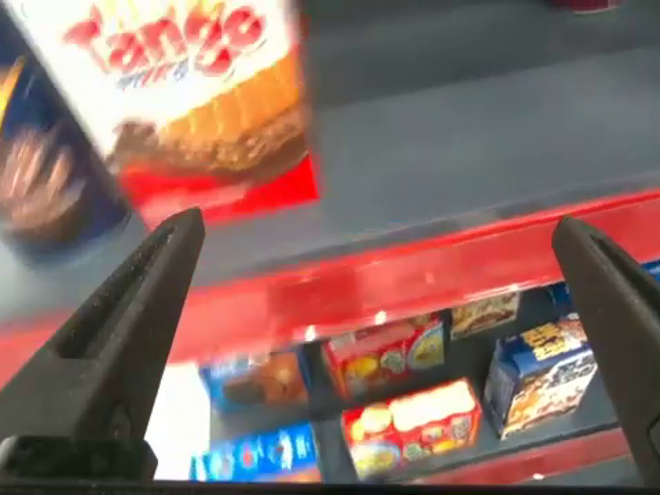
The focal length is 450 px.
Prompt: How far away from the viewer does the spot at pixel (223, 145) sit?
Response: The camera is 21.1 cm from the spot at pixel (223, 145).

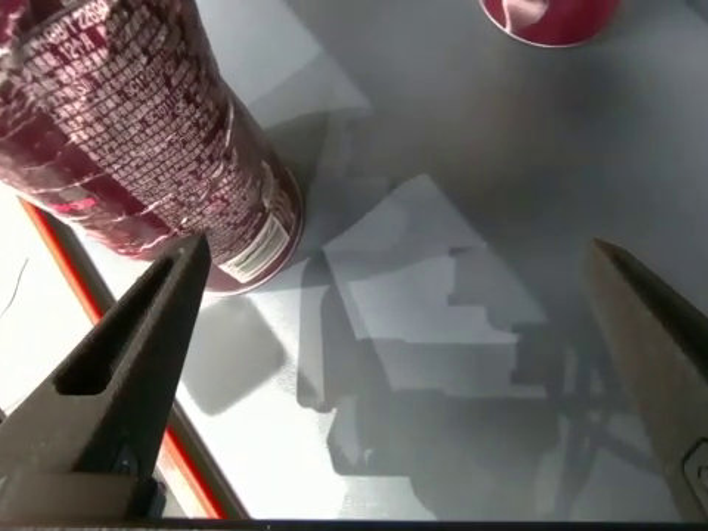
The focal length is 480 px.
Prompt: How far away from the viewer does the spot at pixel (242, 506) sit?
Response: The camera is 18.9 cm from the spot at pixel (242, 506).

